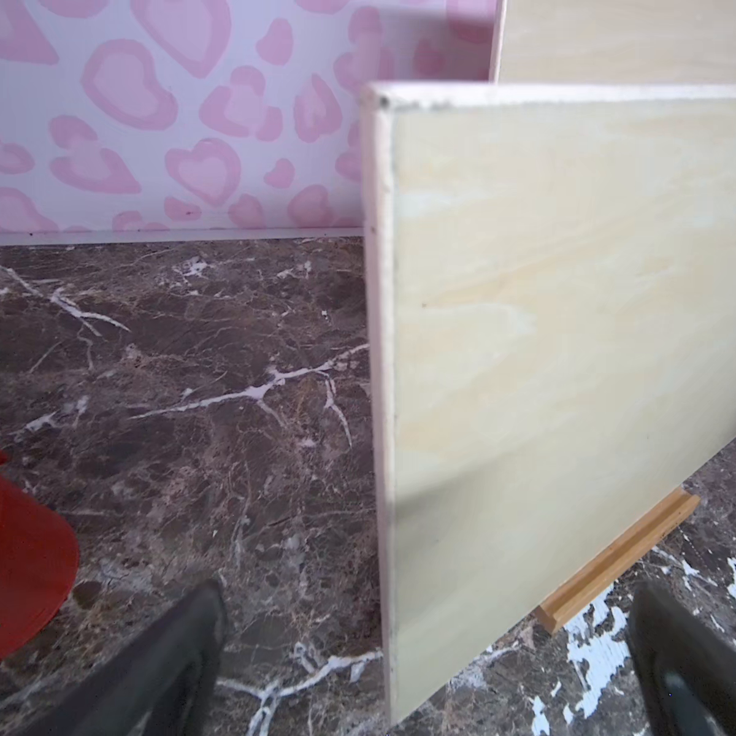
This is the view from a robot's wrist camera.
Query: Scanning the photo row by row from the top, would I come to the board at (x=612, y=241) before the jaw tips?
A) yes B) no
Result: A)
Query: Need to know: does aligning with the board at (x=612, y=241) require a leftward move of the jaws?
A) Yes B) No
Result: B)
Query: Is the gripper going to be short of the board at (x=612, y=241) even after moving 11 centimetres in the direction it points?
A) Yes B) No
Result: B)
